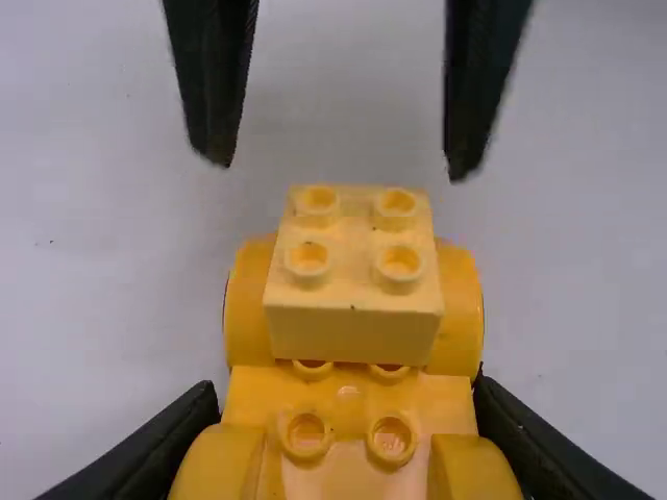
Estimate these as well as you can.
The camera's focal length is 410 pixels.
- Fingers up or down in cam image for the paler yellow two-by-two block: up
